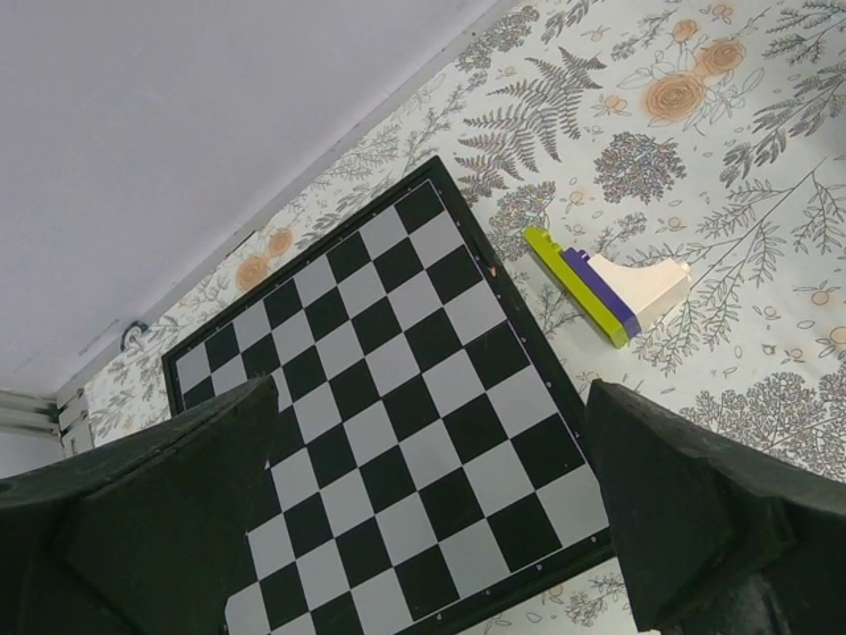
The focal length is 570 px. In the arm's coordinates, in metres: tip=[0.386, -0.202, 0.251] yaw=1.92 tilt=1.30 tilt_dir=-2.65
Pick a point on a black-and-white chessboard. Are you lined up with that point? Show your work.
Black-and-white chessboard: at (430, 516)
Going straight down, the gripper lands at: (596, 488)
Error right in the picture: about -0.102 m
Error up in the picture: about -0.015 m
Picture right, in the arm's axes = (cos(yaw), sin(yaw)) = (cos(1.92), sin(1.92)) = (-0.342, 0.940)
Picture up, in the arm's axes = (-sin(yaw), cos(yaw)) = (-0.940, -0.342)
Move = error right * picture right + error up * picture up = -0.102 * (-0.342, 0.940) + (-0.015) * (-0.940, -0.342) = (0.049, -0.091) m
Target = tip + move = (0.386, -0.202) + (0.049, -0.091) = (0.435, -0.293) m
Distance to move = sqrt(0.049^2 + (-0.091)^2) = 0.103 m
Lined up (within 0.02 m)? 0.103 >= 0.02, so no
